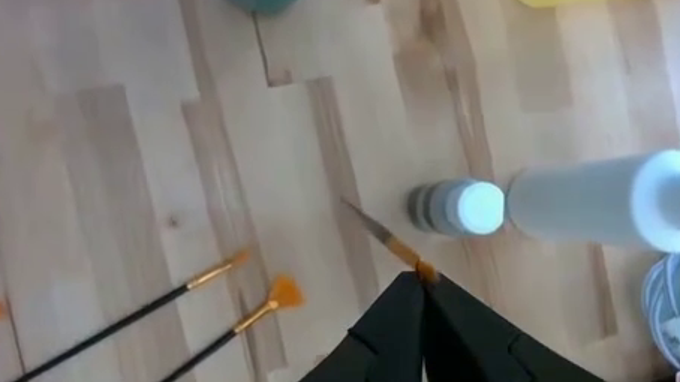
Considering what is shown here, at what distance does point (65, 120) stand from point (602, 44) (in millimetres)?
379

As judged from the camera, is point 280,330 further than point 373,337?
Yes

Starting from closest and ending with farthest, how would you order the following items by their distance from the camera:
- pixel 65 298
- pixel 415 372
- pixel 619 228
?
pixel 415 372
pixel 619 228
pixel 65 298

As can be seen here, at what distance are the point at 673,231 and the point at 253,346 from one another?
0.254 m

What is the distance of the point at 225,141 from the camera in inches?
12.88

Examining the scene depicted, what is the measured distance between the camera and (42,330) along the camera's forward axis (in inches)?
12.25

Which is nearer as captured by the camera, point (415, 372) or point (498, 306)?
point (415, 372)

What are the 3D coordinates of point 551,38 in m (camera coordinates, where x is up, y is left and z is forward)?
(0.114, -0.159, 0.355)

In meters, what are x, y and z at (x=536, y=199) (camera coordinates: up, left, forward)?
(-0.006, -0.129, 0.309)

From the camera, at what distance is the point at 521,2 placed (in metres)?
0.352

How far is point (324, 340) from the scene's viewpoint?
330mm

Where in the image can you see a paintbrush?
(385, 240)

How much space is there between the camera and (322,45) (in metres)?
0.337

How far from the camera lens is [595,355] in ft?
1.151

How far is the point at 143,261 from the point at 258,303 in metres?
0.077

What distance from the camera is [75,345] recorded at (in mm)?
313

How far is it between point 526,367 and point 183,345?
0.298 metres

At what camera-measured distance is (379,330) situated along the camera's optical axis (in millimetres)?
75
